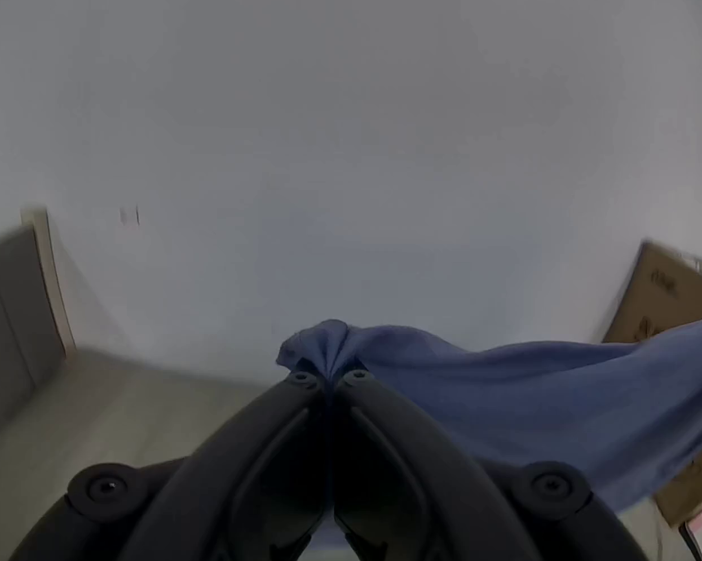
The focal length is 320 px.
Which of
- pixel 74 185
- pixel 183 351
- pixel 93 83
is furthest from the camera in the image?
pixel 183 351

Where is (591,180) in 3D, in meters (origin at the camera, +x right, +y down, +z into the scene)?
(0.548, -0.197, 0.568)

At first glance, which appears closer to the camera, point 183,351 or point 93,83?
point 93,83

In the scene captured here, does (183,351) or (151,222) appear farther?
(183,351)

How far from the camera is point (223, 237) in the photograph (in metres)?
0.565

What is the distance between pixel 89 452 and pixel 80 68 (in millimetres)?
763

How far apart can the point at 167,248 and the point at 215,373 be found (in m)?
0.324

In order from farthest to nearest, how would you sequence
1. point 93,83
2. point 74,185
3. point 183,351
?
point 183,351, point 74,185, point 93,83

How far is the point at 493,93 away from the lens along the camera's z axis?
0.481 m

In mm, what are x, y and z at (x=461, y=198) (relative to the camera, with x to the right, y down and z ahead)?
(209, -148, 565)

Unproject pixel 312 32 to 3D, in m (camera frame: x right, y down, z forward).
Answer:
(-0.059, -0.407, 0.417)

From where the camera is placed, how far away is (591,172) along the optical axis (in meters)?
0.560

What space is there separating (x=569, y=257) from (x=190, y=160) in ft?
2.730

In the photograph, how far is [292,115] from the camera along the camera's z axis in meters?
0.479

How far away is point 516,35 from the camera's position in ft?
1.410

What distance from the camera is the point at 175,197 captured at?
52.3 cm

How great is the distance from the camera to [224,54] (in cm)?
41.8

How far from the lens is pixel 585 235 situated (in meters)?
0.626

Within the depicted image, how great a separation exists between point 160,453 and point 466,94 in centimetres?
87.4

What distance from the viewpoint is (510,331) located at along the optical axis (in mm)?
719

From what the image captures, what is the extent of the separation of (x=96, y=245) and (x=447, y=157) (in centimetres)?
74.9

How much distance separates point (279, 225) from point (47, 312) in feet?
2.107
